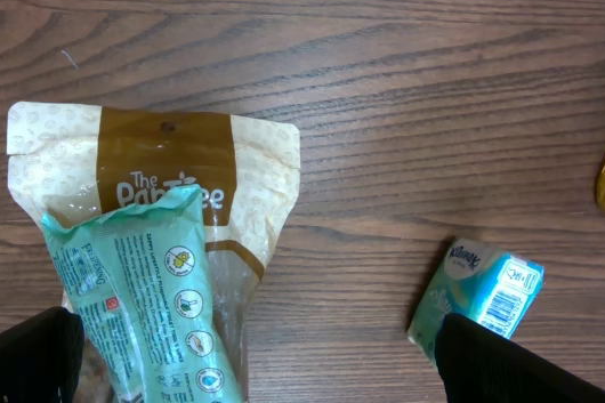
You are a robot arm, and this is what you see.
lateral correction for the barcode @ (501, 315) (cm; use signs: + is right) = 12.9
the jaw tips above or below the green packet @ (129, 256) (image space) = below
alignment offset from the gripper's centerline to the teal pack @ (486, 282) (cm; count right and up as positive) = 12.2, -5.3
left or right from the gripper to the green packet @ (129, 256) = left
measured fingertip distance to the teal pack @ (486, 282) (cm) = 15.8
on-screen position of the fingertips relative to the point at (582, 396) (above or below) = above
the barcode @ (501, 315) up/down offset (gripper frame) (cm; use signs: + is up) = -6.7
